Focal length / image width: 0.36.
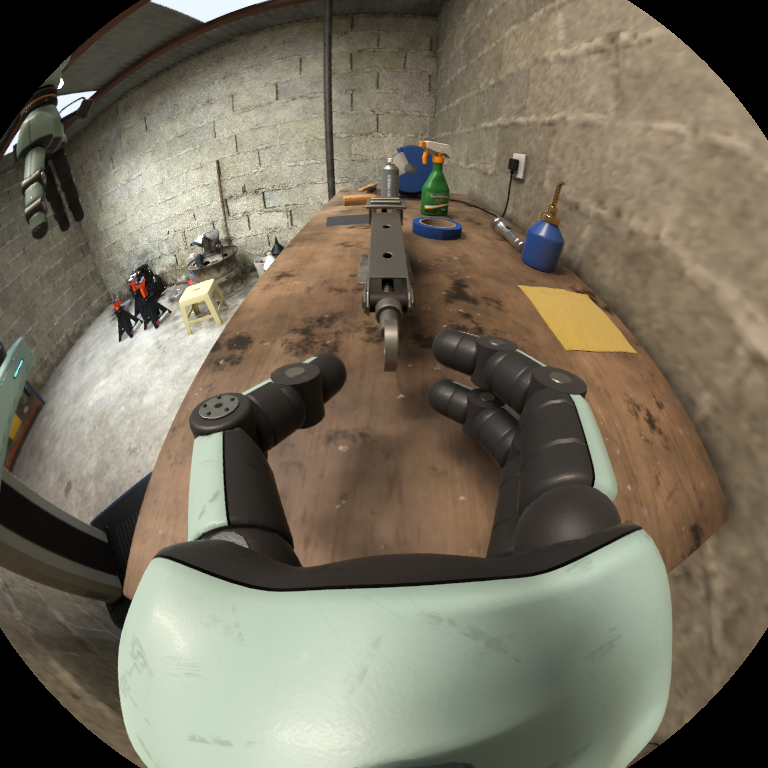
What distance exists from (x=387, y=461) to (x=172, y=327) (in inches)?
99.34

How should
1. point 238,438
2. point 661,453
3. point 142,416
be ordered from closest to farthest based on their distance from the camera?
point 238,438 → point 661,453 → point 142,416

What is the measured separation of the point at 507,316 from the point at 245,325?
1.074ft

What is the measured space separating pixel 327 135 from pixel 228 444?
204.4 centimetres

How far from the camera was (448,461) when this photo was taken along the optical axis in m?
0.188

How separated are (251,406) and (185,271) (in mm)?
3411

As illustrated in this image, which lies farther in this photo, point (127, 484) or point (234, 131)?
point (234, 131)

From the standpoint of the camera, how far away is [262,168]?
67.00 inches

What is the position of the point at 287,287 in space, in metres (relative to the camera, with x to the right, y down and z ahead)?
(-0.139, -0.139, 0.362)

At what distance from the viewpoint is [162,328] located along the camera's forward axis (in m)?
1.844

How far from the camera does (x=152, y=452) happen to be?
1.074 meters

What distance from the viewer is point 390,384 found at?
238 millimetres

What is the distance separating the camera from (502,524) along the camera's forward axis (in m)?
0.074

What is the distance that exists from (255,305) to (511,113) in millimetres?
1015

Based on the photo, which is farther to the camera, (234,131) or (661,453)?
(234,131)

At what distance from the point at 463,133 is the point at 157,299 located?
3268mm

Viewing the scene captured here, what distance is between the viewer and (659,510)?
13.8 cm

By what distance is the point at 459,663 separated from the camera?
1.5 centimetres

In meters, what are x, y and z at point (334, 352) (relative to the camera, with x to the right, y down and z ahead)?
(-0.049, -0.031, 0.266)

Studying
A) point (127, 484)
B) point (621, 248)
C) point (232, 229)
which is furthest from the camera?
point (232, 229)

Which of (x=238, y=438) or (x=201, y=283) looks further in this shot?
(x=201, y=283)

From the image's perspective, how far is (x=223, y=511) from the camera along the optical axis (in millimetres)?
51

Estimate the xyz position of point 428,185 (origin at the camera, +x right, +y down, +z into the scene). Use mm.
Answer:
(121, -540, 604)
